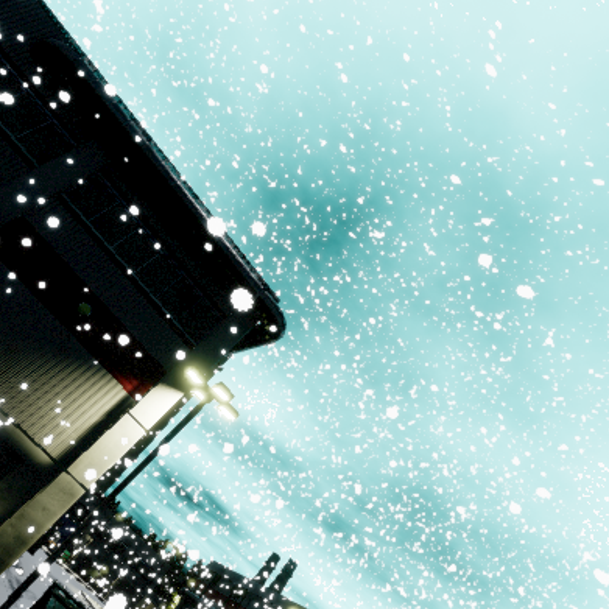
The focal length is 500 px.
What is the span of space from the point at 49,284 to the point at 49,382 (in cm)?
322

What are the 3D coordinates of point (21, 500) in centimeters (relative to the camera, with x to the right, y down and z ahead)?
(-848, 593, 1538)

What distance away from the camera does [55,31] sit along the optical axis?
18.8 m

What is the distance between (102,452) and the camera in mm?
16642

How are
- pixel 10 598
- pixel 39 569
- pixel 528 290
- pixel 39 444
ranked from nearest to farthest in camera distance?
pixel 528 290, pixel 39 569, pixel 10 598, pixel 39 444

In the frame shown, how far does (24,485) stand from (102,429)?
263cm

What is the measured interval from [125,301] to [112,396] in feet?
11.0

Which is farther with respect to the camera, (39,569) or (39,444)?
(39,444)

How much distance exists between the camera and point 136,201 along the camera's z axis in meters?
19.2

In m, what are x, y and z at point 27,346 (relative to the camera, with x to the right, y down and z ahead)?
(-8.70, 1.36, 16.31)

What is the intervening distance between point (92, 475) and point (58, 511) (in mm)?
12193

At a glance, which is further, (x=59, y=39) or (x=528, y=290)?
(x=59, y=39)

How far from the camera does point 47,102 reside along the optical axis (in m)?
18.2

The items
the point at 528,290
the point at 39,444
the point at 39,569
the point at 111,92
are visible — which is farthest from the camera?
the point at 39,444

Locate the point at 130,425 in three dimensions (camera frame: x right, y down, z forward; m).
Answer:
(-5.89, 4.17, 17.28)

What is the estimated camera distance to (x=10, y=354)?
16019mm

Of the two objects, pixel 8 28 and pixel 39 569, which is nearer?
pixel 39 569

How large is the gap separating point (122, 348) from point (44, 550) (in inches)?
2831

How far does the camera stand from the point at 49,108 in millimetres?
18167

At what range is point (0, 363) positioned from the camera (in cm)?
1583

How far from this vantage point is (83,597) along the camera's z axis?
57.9 meters

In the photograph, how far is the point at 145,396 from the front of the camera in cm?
1776

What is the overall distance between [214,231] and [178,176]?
1916 cm
